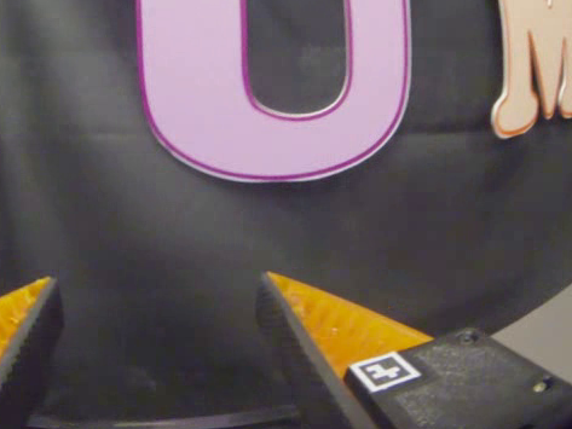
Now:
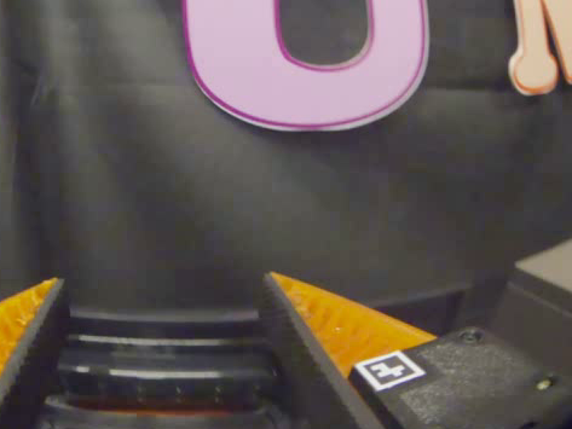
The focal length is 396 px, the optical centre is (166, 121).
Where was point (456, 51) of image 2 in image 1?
[437, 93]
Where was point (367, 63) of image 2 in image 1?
[341, 110]
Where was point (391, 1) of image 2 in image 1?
[373, 41]
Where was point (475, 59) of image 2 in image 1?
[456, 101]
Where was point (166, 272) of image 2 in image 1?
[127, 323]
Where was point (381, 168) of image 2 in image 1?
[351, 218]
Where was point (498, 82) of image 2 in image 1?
[478, 124]
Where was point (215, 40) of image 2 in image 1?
[174, 84]
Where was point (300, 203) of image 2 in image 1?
[265, 255]
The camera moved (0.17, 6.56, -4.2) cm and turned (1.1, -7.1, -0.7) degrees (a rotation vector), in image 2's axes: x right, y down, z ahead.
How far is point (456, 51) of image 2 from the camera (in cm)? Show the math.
In image 1: (437, 93)
Lens distortion: too large to triangulate
Depth ~ 34.3 cm
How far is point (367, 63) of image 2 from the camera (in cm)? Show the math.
In image 1: (341, 110)
Lens distortion: too large to triangulate
Depth ~ 37.0 cm
